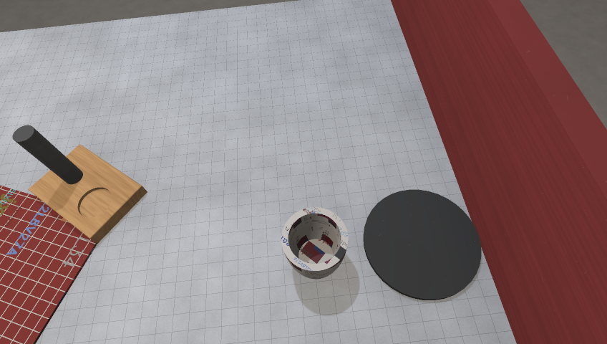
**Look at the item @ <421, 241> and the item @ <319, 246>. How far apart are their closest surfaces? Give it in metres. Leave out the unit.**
0.020

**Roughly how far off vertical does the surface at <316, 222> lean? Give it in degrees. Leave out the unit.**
5

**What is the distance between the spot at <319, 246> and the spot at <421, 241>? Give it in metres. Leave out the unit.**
0.081

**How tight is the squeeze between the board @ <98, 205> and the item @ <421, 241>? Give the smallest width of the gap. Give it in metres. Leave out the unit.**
0.196

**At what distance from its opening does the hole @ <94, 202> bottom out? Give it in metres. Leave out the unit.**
0.003

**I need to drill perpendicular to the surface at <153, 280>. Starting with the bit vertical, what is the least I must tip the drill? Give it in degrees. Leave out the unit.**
0

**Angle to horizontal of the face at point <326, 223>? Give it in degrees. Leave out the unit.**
86

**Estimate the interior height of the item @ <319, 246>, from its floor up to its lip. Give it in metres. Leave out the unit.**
0.039

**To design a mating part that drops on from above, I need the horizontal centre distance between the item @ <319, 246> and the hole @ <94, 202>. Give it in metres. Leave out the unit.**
0.195

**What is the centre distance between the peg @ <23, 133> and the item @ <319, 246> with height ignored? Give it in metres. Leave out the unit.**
0.229

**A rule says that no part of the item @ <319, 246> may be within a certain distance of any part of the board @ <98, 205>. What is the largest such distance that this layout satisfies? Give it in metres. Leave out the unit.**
0.142

